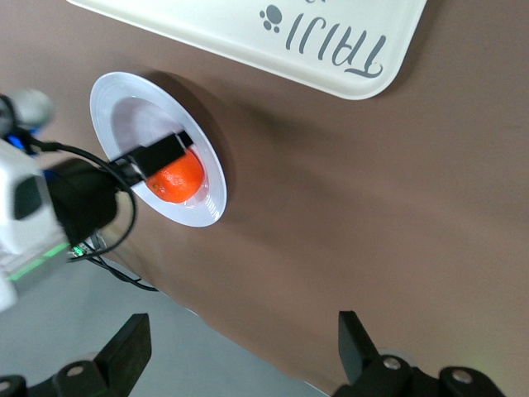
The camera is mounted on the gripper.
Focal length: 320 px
Input: Placing a thin print of this photo face down on a lightbox and looking down through the paper, which side would the plate at (x=111, y=91) appear on: left or right?
Output: Right.
Input: Tapping the orange at (x=178, y=178) on its left edge sends it which way, away from the centre or toward the centre of the image?
Output: Toward the centre.
Input: To protect a centred gripper from the orange at (x=178, y=178), on which side should a bumper pad go, left or right?
Output: Left.
